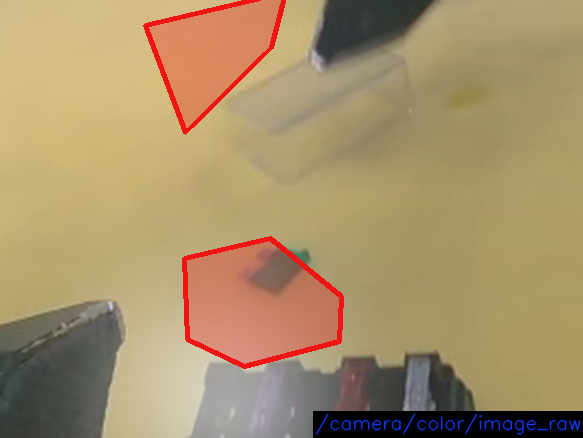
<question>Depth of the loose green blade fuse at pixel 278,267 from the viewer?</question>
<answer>0.277 m</answer>
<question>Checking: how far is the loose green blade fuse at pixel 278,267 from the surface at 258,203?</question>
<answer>0.040 m</answer>
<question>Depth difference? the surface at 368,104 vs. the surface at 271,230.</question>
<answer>0.046 m</answer>
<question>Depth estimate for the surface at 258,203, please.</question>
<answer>0.311 m</answer>
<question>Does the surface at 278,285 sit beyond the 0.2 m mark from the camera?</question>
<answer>yes</answer>
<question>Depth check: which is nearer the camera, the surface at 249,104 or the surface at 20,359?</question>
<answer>the surface at 20,359</answer>
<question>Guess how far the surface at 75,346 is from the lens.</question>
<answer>0.088 m</answer>
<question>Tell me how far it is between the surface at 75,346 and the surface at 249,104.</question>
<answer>0.256 m</answer>
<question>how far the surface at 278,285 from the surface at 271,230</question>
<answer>0.032 m</answer>
